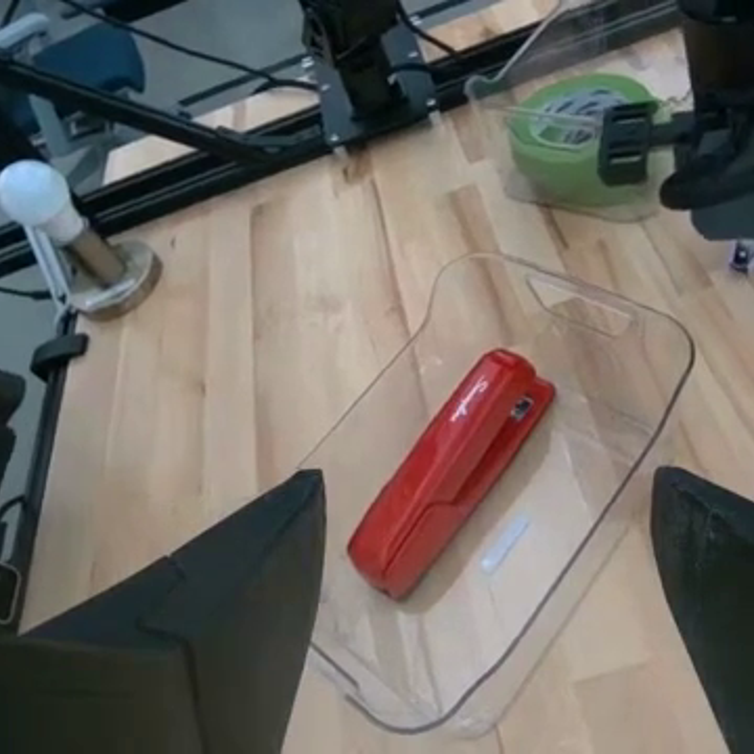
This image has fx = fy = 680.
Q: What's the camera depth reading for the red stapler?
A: 41.6 cm.
